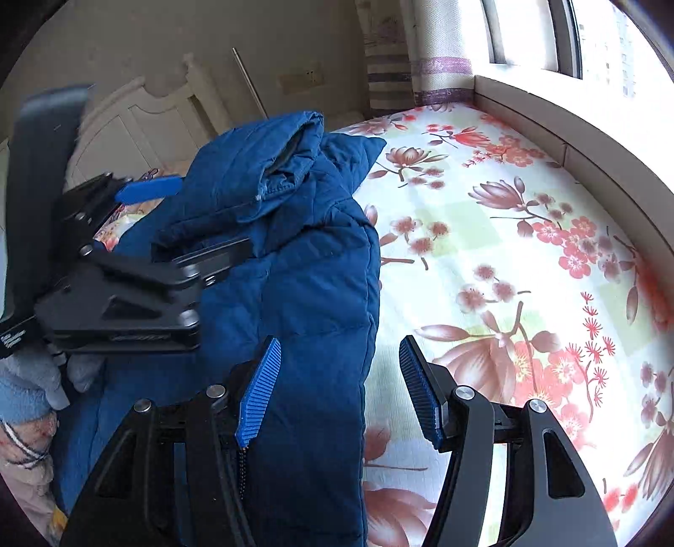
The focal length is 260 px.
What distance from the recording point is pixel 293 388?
11.8 centimetres

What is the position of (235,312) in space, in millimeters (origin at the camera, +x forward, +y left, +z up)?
(152, 64, -20)

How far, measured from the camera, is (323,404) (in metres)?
0.110

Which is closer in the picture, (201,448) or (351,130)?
(201,448)

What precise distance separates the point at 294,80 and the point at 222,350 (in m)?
1.102

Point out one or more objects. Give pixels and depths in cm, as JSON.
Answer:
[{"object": "bed", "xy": [527, 253], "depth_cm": 15.3}, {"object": "blue quilted jacket", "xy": [303, 261], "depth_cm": 16.5}]

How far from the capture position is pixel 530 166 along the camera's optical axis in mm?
209

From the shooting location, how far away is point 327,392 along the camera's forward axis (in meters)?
0.114

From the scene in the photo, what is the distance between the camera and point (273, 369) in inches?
4.15

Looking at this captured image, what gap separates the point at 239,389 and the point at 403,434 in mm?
84

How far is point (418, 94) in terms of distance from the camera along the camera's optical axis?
0.353 metres

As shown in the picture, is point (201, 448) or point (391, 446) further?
point (391, 446)

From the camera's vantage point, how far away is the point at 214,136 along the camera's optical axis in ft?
3.075

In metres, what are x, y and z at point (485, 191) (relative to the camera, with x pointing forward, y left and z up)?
(0.204, -0.136, 0.082)

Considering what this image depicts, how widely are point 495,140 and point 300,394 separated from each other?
0.352 m

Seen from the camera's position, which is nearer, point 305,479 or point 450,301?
point 305,479

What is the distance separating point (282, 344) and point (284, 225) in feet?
0.291

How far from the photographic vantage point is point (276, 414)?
112 mm
